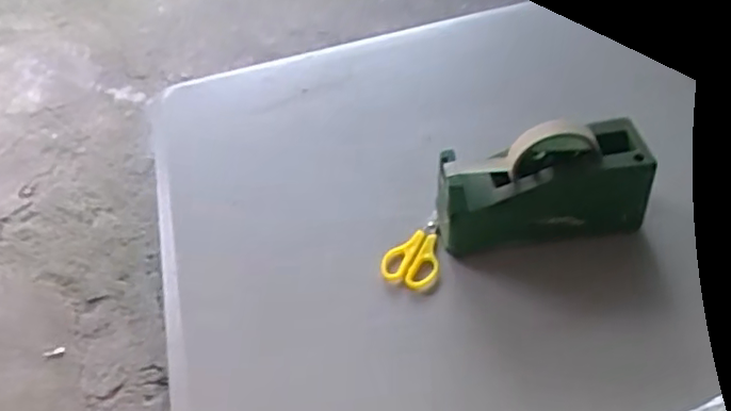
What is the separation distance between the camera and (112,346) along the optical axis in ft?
5.396

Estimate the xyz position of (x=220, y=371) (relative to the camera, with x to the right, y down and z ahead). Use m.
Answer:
(-0.180, 0.206, 0.826)

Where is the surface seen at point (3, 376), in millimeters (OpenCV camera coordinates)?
(-889, 420, 1636)

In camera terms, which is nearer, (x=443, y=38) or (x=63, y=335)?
(x=443, y=38)

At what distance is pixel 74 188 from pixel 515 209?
2.014 metres

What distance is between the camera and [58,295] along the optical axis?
5.976 ft

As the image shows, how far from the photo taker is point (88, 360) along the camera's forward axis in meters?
1.612

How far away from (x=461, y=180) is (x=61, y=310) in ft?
4.872

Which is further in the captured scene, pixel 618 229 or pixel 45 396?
pixel 45 396

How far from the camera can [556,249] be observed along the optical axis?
678mm

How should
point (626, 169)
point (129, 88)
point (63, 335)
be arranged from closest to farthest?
point (626, 169) → point (63, 335) → point (129, 88)

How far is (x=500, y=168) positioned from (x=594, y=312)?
0.607ft

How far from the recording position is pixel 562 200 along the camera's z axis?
2.109 feet

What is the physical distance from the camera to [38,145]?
2505 millimetres

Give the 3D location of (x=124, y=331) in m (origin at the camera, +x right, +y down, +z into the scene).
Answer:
(-0.605, 0.317, 1.671)

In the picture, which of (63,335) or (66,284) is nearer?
(63,335)

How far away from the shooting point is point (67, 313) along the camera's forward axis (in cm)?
176.0

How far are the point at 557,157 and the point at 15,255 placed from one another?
6.159ft

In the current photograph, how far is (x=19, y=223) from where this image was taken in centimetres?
212.2

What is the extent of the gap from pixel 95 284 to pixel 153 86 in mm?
1050

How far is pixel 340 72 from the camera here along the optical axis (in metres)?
0.954

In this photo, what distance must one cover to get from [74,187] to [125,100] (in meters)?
0.452

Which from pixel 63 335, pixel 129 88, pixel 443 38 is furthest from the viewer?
pixel 129 88
